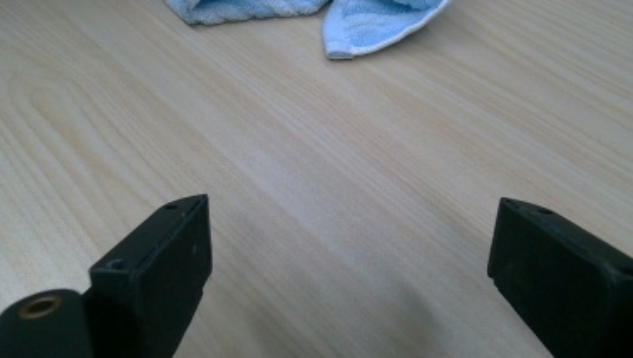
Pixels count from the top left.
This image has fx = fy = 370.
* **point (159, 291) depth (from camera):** 6.6 cm.
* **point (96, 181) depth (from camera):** 13.8 cm.
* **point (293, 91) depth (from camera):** 16.8 cm.
